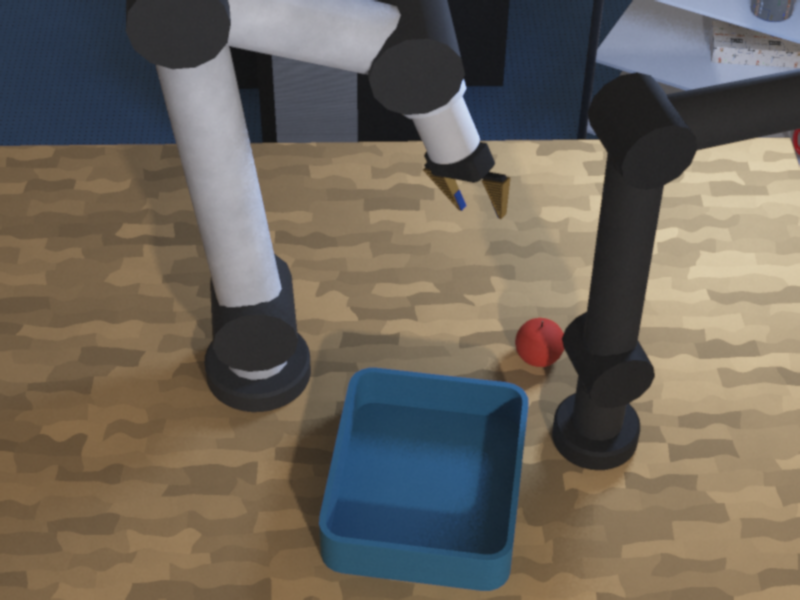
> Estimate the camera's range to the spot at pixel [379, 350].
2.03m.
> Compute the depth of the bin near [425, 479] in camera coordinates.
1.88m.
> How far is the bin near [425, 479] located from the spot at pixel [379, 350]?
0.22m.
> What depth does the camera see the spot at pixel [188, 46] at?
1.54m.
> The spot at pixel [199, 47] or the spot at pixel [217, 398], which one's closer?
The spot at pixel [199, 47].
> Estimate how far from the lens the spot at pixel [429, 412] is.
1.95m.
